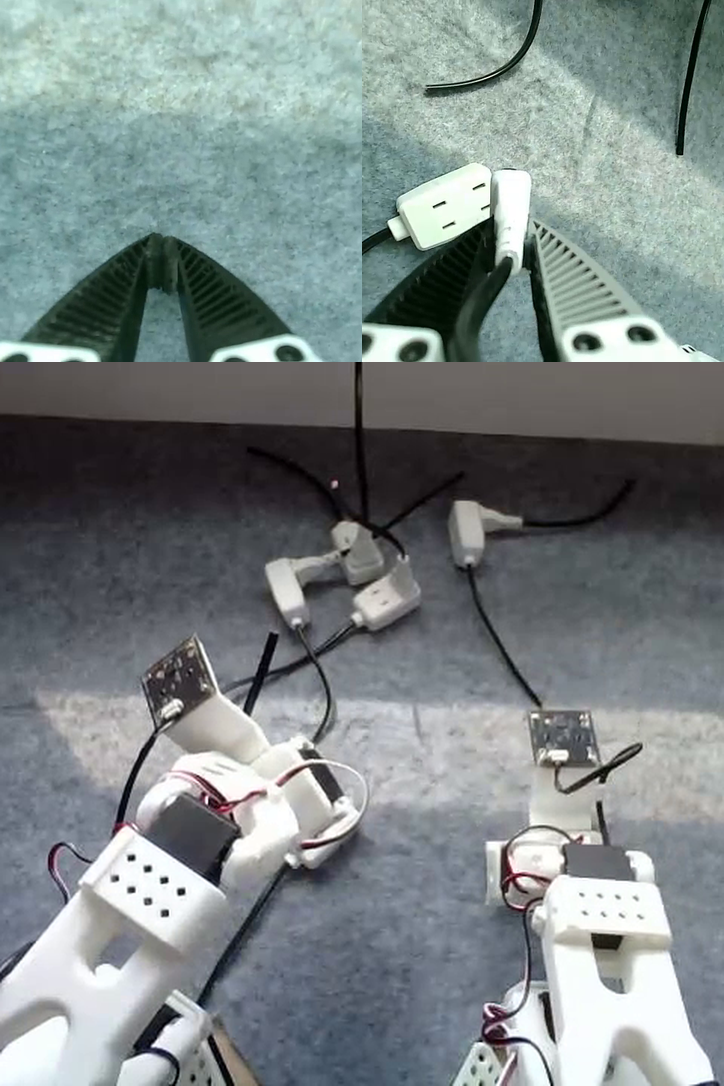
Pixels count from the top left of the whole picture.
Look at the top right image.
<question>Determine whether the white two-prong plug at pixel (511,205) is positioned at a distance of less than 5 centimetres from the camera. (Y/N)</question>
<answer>N</answer>
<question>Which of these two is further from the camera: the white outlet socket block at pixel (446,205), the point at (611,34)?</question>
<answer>the point at (611,34)</answer>
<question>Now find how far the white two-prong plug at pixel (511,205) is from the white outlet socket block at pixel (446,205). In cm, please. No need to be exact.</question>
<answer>6 centimetres</answer>
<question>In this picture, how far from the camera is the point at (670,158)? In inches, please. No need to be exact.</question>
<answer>11 inches</answer>
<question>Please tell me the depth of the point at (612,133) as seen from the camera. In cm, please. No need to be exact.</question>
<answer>24 centimetres</answer>
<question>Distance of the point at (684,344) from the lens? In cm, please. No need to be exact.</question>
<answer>32 centimetres</answer>
